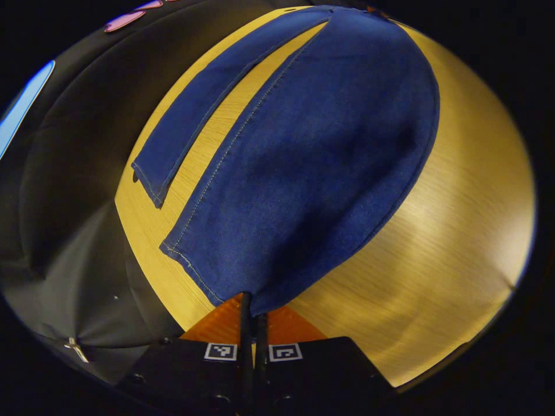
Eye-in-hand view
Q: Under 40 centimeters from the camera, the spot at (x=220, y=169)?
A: Yes
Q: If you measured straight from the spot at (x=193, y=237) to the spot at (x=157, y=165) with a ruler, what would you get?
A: About 17.8 centimeters
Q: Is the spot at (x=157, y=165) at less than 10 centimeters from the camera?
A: No
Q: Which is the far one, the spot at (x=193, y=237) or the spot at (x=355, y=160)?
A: The spot at (x=193, y=237)
